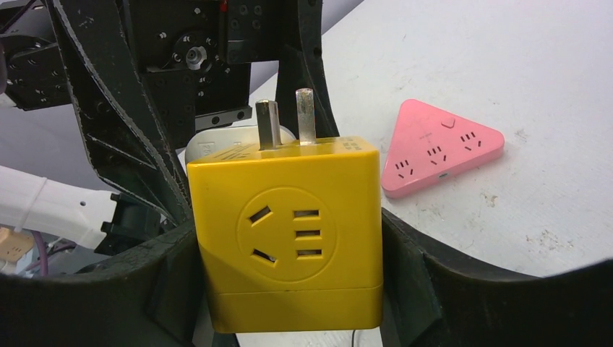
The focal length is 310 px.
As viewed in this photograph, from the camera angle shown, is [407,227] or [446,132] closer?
[407,227]

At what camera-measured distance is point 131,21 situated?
156 millimetres

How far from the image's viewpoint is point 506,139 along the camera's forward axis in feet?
1.27

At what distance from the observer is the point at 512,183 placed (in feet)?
1.17

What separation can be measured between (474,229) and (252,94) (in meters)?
0.54

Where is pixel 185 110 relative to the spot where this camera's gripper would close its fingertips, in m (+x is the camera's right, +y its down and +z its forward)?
(-0.068, -0.055, 0.037)

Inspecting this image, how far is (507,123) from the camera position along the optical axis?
39.8 centimetres

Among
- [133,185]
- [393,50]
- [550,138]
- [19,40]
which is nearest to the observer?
[133,185]

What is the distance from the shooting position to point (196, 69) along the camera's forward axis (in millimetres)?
192

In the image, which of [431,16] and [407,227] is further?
[431,16]

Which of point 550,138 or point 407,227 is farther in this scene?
point 550,138

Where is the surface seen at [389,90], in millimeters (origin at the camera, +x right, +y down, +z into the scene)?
(142, -138, 524)

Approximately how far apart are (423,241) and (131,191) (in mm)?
137

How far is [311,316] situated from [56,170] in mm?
745

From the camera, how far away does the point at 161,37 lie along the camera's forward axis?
0.17 meters

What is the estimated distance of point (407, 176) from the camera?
38.7 cm

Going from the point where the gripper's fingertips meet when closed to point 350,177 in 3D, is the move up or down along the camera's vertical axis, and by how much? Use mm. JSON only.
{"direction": "up", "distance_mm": 17}

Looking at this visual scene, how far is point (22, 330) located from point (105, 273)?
25 millimetres

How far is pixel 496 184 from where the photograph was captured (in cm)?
36.4

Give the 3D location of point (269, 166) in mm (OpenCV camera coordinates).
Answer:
(-10, -2, 91)

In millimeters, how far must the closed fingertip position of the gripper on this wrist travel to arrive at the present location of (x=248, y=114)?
106

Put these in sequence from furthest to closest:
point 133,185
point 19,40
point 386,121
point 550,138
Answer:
point 386,121 > point 550,138 > point 19,40 > point 133,185

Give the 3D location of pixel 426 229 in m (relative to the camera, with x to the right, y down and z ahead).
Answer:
(0.146, 0.067, 0.373)

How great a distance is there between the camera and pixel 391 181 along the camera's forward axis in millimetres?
393

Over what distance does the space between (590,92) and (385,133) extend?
0.25 metres

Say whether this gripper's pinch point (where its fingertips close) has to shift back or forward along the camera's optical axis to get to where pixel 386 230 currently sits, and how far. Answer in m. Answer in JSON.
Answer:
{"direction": "back", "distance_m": 0.037}

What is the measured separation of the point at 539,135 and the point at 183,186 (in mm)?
413
